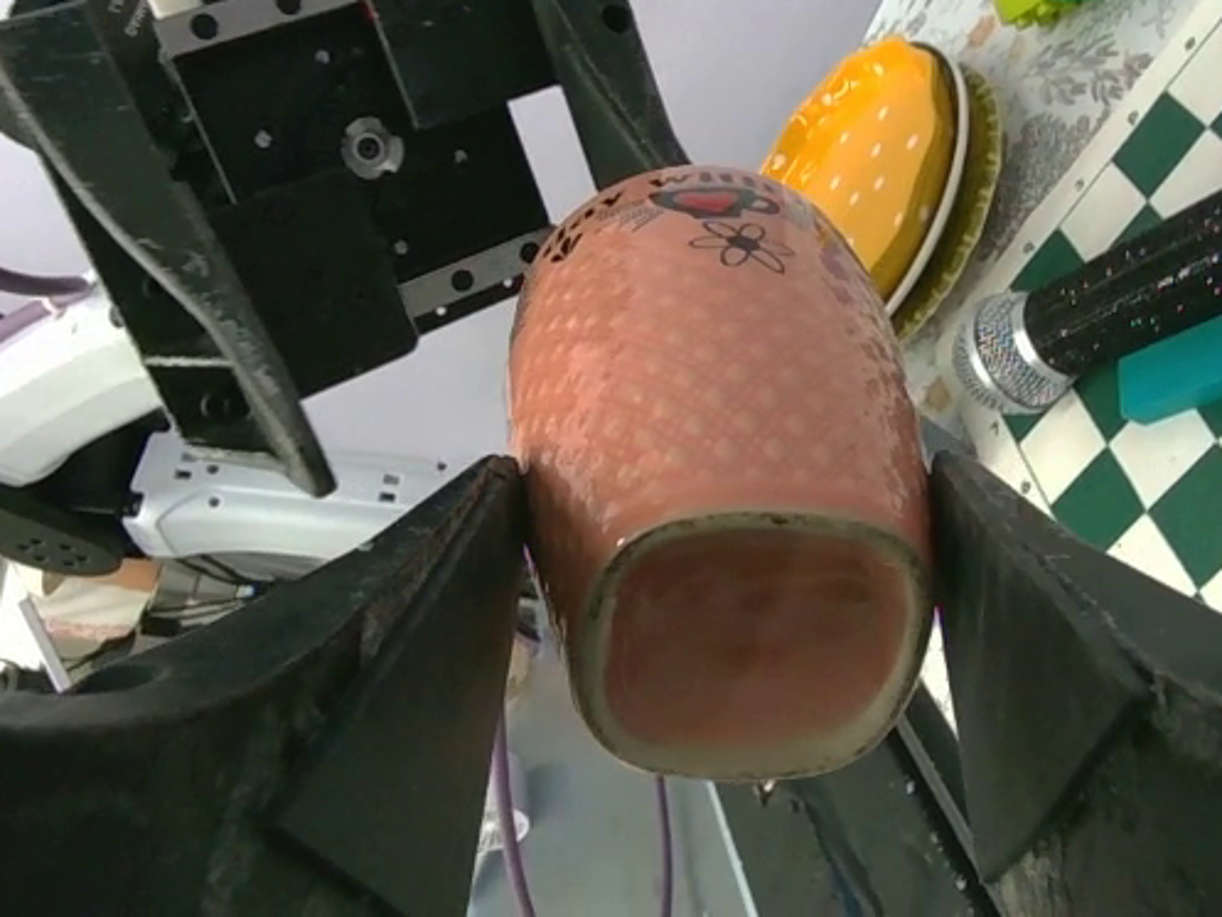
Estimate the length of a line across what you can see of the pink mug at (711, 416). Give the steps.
Real span ≈ 9.1 cm
Edge pixels: (667, 167), (775, 777)
Span in pixels = √((775 - 667)² + (777 - 167)²) = 619 px
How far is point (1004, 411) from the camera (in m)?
0.443
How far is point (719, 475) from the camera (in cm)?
12.1
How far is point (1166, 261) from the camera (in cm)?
37.2
